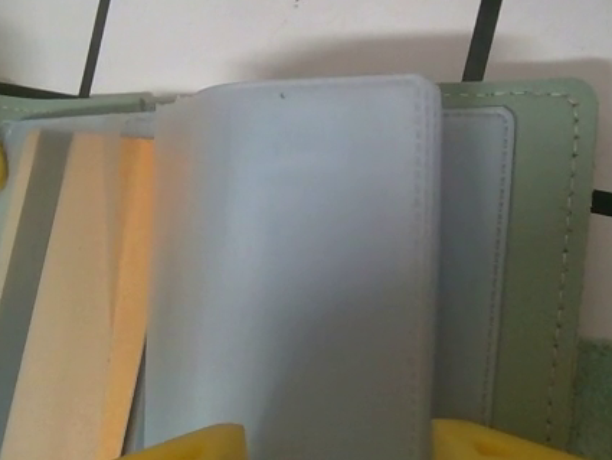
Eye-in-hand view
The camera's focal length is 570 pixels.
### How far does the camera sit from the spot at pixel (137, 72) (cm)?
14.4 centimeters

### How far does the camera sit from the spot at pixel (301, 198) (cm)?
10.3 centimeters

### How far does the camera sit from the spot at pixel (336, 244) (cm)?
10.0 centimeters

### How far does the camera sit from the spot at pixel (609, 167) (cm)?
9.5 centimeters

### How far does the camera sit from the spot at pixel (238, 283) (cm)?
10.7 centimeters

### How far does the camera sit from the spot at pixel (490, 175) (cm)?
9.6 centimeters

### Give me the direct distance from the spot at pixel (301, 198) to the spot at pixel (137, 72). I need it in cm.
6.7 centimeters

